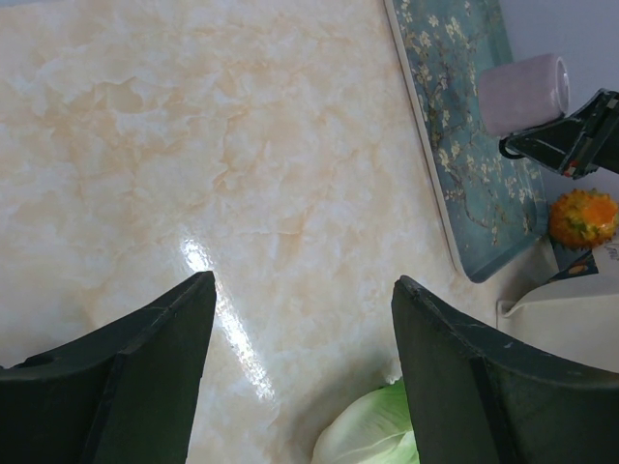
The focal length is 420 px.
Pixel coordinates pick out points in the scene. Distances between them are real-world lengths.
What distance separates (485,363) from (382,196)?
1.459ft

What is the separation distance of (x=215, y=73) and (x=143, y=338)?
0.347 metres

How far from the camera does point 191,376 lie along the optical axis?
0.120 meters

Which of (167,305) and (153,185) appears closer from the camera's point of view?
(167,305)

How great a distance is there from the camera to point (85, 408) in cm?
6.0

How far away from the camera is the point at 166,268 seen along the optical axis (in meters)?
0.341

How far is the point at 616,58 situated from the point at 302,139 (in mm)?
568

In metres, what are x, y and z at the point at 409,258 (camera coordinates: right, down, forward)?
(0.127, 0.034, 0.534)

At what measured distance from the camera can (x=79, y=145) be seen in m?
0.307

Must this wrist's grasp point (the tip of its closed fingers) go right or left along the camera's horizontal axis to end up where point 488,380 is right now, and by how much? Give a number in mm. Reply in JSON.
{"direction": "right", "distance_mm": 35}

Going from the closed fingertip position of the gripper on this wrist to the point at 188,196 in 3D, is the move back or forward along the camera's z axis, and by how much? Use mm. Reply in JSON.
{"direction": "forward", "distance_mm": 208}

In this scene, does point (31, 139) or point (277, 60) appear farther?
point (277, 60)

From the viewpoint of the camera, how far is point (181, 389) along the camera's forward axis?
0.355 ft

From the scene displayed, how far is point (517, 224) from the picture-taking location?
2.334 ft

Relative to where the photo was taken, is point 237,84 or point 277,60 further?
point 277,60

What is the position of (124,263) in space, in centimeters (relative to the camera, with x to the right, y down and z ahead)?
(-14.4, 2.4, 32.0)

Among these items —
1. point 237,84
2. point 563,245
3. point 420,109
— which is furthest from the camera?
point 563,245

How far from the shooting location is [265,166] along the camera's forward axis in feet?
1.347

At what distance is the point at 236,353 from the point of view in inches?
14.67

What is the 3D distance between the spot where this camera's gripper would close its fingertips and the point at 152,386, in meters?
0.070

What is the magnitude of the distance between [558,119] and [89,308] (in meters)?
0.539

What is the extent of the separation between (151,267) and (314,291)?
6.69 inches

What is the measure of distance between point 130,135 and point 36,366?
29.8 centimetres

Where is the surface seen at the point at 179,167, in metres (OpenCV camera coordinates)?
(-0.112, -0.055, 0.355)

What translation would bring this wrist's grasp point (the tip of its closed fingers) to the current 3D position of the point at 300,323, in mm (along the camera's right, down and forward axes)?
(-6, 72, 271)

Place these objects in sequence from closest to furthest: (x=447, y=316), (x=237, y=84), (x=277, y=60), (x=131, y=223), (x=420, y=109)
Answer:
(x=447, y=316) → (x=131, y=223) → (x=237, y=84) → (x=277, y=60) → (x=420, y=109)

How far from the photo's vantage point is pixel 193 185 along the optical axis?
0.362 meters
